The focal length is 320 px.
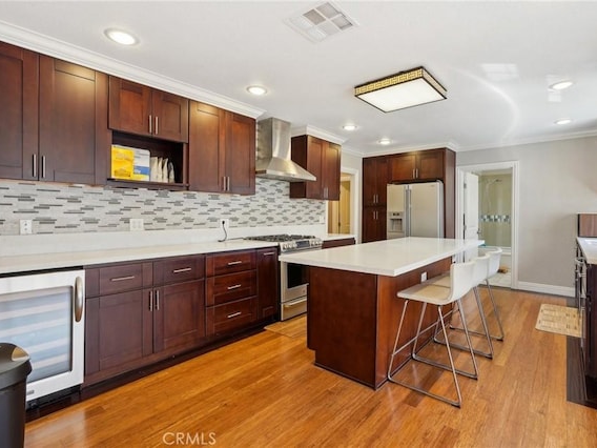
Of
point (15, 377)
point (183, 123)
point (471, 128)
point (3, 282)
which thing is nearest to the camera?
point (15, 377)

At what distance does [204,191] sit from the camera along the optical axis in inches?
127

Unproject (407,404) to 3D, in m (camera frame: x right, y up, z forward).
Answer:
(0.68, -1.12, 2.00)

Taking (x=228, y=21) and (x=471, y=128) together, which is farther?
(x=471, y=128)

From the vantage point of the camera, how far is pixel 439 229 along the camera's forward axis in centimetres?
506

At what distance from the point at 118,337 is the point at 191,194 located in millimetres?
1544

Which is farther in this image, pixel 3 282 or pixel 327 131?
pixel 327 131

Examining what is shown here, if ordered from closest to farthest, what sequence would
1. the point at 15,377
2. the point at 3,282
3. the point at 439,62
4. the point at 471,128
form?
the point at 15,377
the point at 3,282
the point at 439,62
the point at 471,128

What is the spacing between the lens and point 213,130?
3241 millimetres

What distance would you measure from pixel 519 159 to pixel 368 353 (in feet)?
14.3

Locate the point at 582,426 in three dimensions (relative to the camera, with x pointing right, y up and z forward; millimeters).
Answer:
(1600, -1137, 1769)

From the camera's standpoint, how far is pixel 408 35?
6.75ft

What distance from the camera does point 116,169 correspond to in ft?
8.56

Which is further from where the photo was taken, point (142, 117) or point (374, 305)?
point (142, 117)

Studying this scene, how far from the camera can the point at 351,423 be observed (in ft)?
5.99

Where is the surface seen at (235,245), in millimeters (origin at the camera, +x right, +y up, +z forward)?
(-597, -207, 3139)

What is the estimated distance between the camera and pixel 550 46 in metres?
2.13

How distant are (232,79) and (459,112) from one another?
8.13ft

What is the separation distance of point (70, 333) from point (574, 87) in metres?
4.41

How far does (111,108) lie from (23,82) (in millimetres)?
519

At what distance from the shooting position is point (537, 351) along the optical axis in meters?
2.72

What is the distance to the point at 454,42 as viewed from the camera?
6.95 feet

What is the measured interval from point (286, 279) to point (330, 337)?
4.03 feet
